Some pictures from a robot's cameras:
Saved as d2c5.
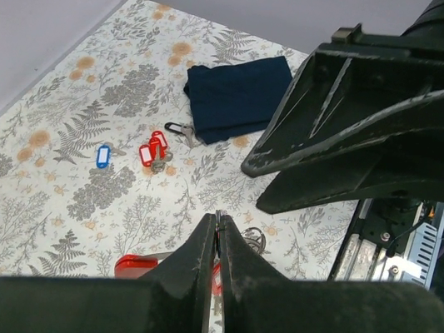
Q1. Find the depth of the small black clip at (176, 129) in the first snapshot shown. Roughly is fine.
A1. 64 centimeters

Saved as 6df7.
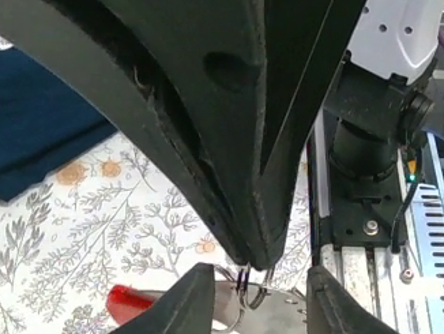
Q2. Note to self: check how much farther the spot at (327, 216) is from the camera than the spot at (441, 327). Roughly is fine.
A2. 7 centimeters

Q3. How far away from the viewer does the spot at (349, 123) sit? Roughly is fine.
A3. 47 centimeters

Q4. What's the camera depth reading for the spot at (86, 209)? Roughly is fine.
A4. 51 centimeters

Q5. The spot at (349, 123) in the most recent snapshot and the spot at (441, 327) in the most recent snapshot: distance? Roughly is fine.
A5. 20 centimeters

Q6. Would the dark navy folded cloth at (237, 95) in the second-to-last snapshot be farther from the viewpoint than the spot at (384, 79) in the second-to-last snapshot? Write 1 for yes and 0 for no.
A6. 1

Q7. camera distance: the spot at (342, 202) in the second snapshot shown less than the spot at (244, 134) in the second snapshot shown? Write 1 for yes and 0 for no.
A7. 0

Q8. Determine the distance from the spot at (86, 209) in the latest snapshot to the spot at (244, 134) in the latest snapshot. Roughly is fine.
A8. 44 centimeters

